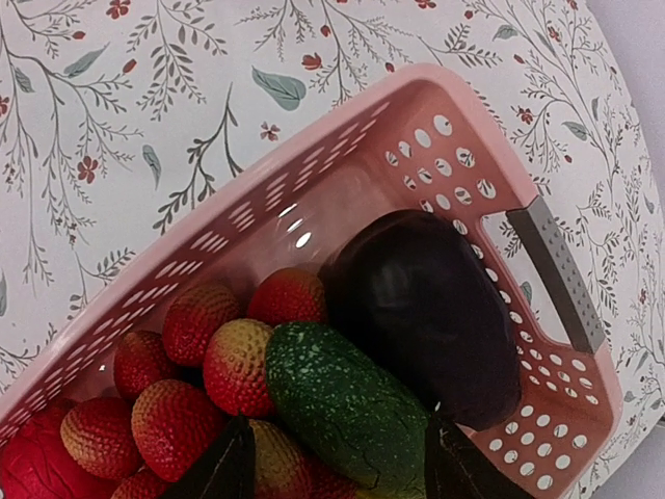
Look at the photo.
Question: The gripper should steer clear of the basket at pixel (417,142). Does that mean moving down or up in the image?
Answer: down

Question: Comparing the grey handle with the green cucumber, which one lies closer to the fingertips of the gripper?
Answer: green cucumber

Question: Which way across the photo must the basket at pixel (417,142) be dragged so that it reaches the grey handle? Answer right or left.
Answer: right

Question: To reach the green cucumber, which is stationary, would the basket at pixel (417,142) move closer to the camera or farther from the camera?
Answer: closer

